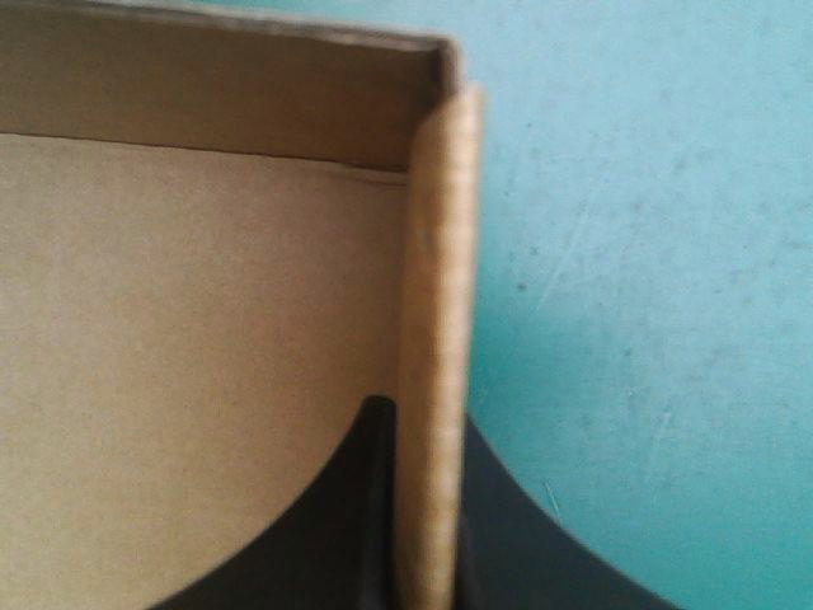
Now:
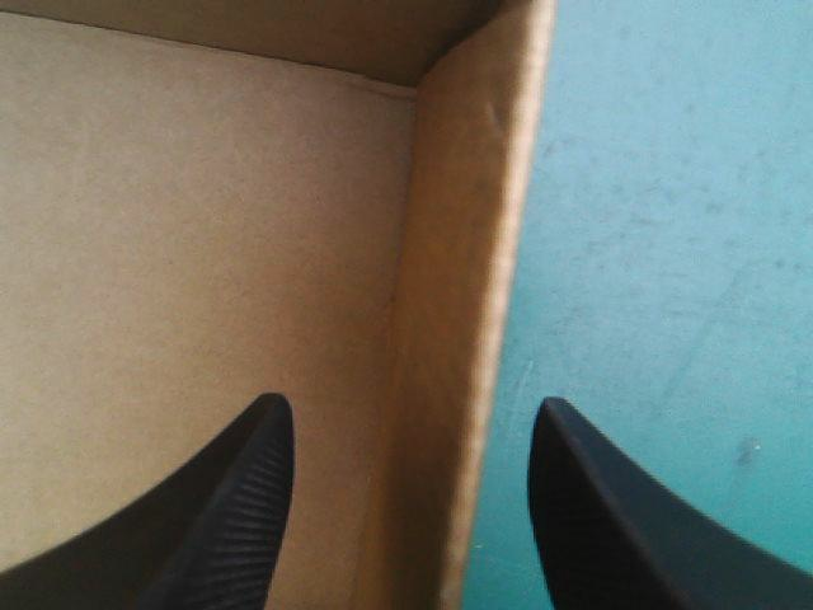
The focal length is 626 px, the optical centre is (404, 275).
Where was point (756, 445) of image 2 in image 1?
out of view
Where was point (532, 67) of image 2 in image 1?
moved
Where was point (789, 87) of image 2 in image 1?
out of view
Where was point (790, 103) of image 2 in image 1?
out of view
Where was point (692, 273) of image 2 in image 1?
out of view
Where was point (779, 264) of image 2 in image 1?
out of view
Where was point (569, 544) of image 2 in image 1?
on the gripper
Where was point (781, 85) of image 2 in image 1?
out of view
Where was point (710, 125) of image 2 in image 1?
out of view
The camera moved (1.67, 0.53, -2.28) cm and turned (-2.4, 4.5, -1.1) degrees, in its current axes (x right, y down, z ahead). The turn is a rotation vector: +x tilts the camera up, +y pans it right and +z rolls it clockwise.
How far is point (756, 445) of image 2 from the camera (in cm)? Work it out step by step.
In image 1: out of view, so can't triangulate
Depth ≈ 19.0 cm
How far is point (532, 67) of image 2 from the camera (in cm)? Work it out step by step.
In image 1: it moved, so can't triangulate
Depth ≈ 9.2 cm
